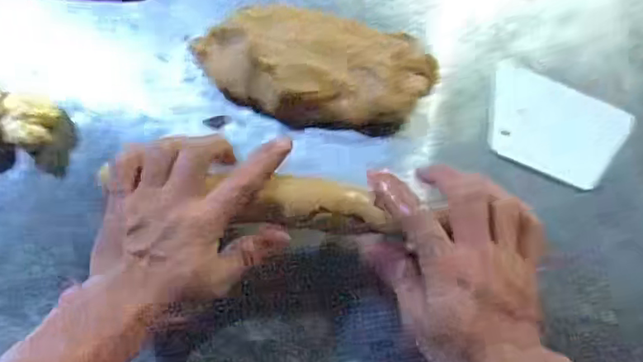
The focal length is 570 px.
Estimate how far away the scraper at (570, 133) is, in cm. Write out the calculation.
Opposite edges: (493, 77), (630, 135)
True span ≈ 12.4 cm
Span in the image = √((630 - 493)² + (135 - 77)²) = 149 px
Distance = focal length · true span / span in the image = 570 · 12.4 / 149 = 47.4 cm
